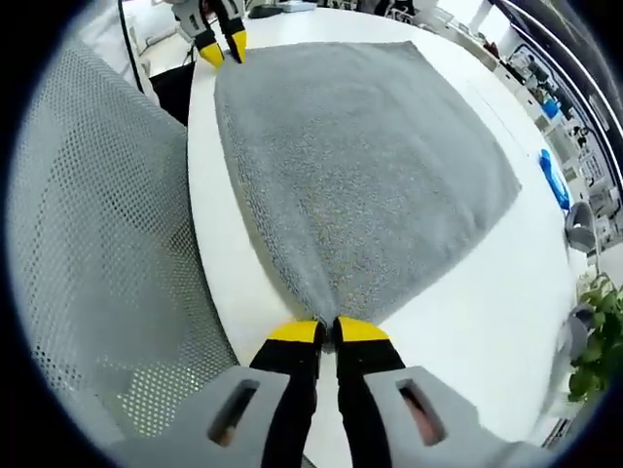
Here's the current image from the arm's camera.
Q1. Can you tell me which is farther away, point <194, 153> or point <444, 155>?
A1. Point <444, 155>.

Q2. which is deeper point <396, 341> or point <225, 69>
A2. Point <225, 69>.

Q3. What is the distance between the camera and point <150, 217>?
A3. 10.0cm.

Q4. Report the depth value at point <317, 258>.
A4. 13.2cm.

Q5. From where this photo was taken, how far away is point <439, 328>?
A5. 12.8cm.

